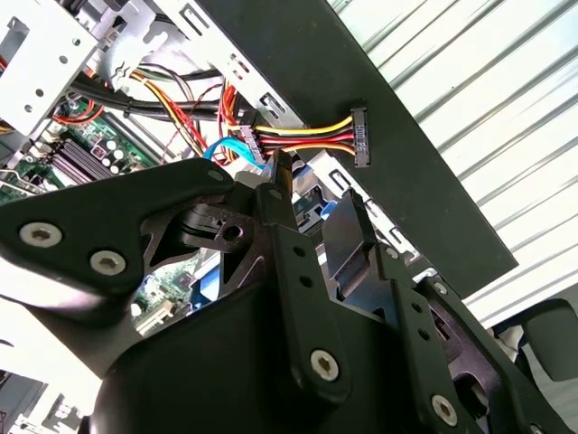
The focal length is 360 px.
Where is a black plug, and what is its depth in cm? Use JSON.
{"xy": [360, 136], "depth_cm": 14.0}
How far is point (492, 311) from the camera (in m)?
0.444
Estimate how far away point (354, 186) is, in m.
0.172
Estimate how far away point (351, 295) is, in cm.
12.0
